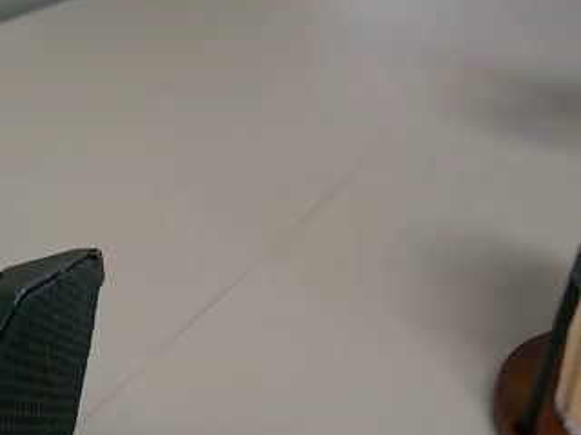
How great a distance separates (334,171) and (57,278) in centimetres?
37.8

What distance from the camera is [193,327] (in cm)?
34.3

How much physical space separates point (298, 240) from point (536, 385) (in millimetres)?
164

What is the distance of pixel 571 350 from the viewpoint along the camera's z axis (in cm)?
27.3

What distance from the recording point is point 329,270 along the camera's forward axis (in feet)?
1.243

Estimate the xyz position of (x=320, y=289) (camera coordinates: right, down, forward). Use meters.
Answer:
(0.015, 0.037, 0.367)

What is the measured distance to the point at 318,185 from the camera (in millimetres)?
445

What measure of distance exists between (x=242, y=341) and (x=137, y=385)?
5.4 centimetres

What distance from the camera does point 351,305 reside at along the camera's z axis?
35.8 cm

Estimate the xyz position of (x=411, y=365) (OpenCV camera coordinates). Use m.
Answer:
(0.055, 0.067, 0.328)

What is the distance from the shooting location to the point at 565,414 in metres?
0.285

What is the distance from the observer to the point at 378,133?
19.71 inches

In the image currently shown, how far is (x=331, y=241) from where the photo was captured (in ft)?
1.309

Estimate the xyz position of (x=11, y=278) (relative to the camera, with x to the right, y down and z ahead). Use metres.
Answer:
(-0.032, 0.007, 0.081)

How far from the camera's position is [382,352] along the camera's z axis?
1.097 ft
